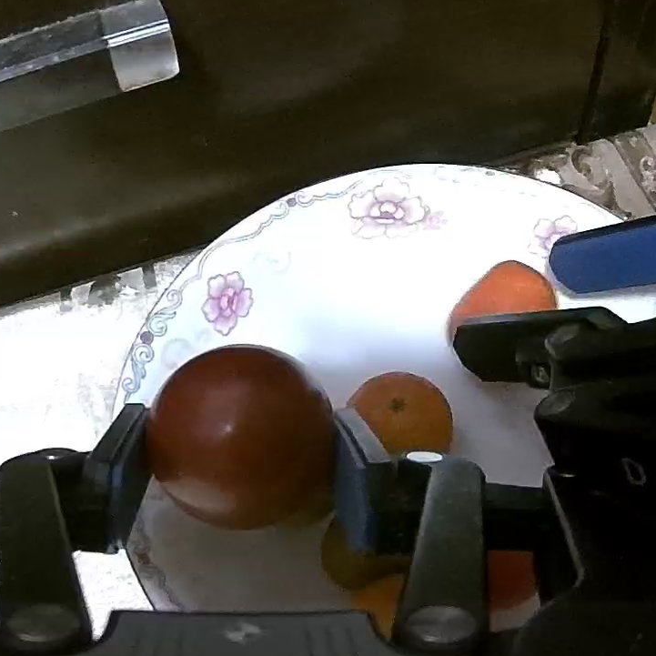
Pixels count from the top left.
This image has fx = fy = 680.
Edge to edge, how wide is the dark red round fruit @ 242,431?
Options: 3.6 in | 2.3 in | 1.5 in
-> 1.5 in
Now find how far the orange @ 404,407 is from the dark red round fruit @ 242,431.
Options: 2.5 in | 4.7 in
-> 2.5 in
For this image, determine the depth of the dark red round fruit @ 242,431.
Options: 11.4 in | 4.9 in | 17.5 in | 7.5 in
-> 4.9 in
